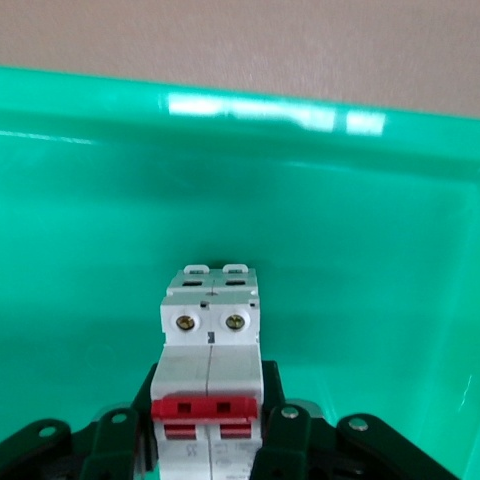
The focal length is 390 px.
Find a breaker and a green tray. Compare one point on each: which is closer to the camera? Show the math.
Breaker: pixel (207, 387), depth ≈ 12.4 cm
Green tray: pixel (395, 232), depth ≈ 17.4 cm
Comparison: 12.4 < 17.4
Closer: breaker
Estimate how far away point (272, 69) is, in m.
0.157
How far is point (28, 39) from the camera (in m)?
0.154
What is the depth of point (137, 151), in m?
0.165
